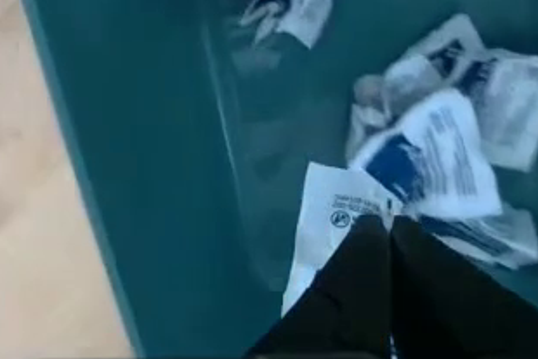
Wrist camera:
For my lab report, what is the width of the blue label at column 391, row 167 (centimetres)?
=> 1.9
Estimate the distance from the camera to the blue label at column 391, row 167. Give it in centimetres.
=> 18.9
